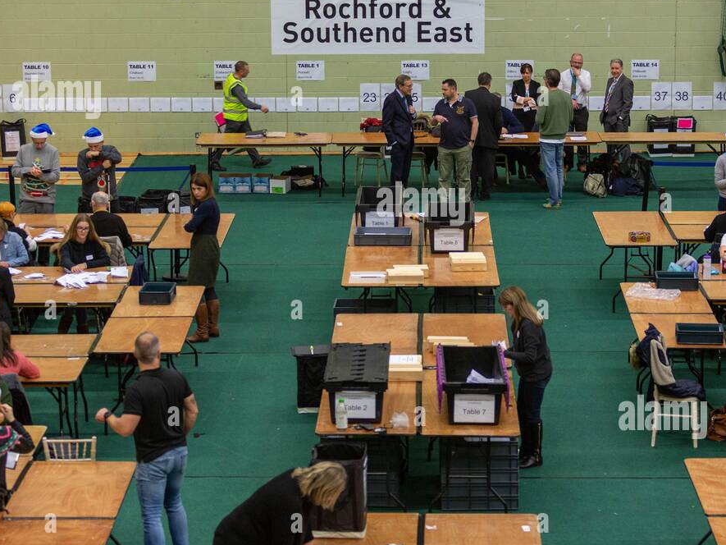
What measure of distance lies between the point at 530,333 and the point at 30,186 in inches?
282

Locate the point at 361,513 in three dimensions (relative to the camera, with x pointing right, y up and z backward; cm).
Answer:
(-1, -131, -715)

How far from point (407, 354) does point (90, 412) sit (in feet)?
9.44

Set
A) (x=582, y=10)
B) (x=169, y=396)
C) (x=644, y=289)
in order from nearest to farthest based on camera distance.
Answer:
(x=169, y=396) < (x=644, y=289) < (x=582, y=10)

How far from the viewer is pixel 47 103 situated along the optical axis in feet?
70.6

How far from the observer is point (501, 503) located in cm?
904

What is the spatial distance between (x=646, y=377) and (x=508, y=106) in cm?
989

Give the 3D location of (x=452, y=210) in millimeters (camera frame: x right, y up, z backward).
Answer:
(893, 619, -13033)

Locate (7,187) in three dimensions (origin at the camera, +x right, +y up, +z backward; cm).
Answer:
(-529, 127, -1974)

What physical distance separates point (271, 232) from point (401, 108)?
2.49 meters

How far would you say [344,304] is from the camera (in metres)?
12.2

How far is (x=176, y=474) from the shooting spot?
792cm

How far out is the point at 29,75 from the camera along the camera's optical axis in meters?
21.4

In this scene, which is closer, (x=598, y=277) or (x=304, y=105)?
(x=598, y=277)

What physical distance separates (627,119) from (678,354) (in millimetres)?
8789

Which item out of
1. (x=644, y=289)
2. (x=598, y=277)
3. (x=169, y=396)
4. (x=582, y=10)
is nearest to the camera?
(x=169, y=396)

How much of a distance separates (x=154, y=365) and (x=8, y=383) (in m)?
1.78

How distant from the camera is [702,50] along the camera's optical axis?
2107cm

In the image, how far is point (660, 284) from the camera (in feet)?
38.1

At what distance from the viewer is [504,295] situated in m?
9.29

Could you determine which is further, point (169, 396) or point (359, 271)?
point (359, 271)

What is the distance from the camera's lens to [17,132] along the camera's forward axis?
840 inches

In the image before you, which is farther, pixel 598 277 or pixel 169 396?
pixel 598 277
